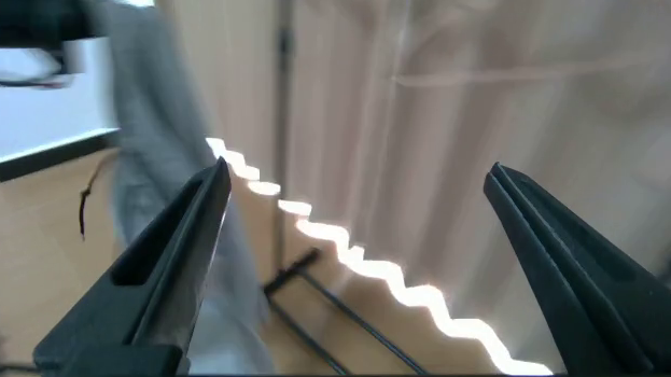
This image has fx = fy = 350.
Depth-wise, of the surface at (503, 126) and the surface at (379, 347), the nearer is the surface at (503, 126).
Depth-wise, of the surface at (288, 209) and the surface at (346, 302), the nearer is the surface at (346, 302).
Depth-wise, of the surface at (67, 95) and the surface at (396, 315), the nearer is the surface at (396, 315).
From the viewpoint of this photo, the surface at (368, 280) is 1240 millimeters away.
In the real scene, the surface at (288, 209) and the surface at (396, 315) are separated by 608 millimeters, point to point.
